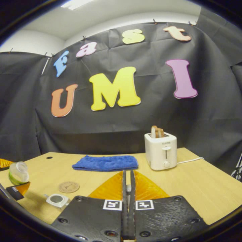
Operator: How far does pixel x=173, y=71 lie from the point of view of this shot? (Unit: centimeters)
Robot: 55.0
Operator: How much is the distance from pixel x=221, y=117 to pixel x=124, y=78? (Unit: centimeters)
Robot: 69.8
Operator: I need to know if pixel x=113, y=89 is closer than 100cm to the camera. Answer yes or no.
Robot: Yes
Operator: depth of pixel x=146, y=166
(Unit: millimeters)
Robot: 453
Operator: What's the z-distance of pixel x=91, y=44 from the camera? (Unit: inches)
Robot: 33.2
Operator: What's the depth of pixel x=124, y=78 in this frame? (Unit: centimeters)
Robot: 69.0
